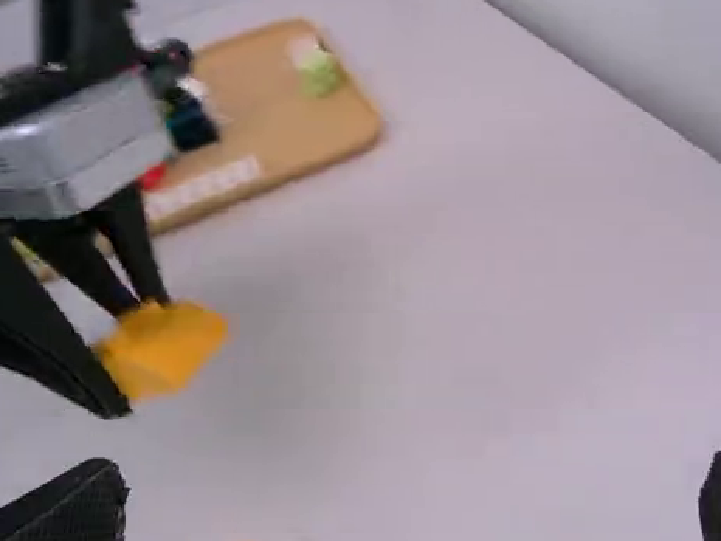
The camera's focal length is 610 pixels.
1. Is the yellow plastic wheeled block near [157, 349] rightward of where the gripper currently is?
No
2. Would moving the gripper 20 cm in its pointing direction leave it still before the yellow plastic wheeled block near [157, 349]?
No
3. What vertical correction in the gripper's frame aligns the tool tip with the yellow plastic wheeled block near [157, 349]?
4.5 cm down
